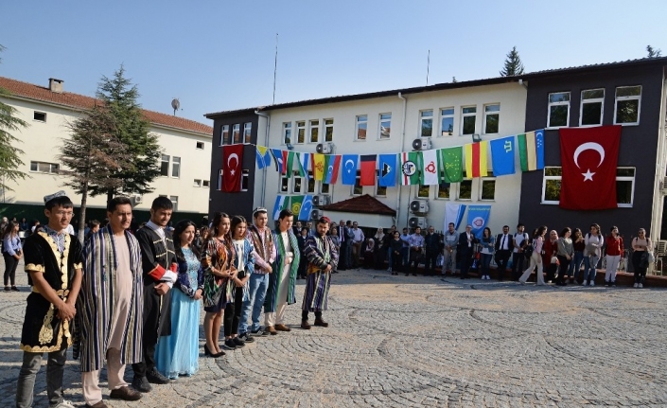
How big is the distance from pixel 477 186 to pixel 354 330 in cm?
1535

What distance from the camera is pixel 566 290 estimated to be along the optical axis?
14.0m

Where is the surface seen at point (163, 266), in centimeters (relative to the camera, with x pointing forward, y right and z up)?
(503, -163, -60)

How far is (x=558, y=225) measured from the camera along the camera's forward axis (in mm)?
19500

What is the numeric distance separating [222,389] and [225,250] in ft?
5.53

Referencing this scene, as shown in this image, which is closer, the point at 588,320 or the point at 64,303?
the point at 64,303

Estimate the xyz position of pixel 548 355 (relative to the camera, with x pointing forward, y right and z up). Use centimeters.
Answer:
(686, 280, -197)

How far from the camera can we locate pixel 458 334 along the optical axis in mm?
7988

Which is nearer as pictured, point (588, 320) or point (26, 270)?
point (26, 270)

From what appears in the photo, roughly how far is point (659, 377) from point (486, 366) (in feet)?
6.35

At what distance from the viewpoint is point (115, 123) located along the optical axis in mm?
33188

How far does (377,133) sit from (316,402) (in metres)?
21.7

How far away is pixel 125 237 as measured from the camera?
4.71 metres

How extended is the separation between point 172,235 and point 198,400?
5.44 ft

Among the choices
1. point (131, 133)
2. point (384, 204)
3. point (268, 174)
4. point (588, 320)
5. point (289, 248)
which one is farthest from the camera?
point (131, 133)

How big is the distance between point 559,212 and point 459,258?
14.8ft

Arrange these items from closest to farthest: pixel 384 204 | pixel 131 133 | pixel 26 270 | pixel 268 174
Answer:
pixel 26 270, pixel 384 204, pixel 268 174, pixel 131 133

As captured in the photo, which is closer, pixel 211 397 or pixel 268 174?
pixel 211 397

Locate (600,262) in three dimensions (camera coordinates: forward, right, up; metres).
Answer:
(17.03, 8.63, -1.90)

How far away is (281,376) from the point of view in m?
5.65

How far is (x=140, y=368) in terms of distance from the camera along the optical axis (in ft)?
16.5

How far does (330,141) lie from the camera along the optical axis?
28.1 meters

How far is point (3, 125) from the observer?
96.6 feet
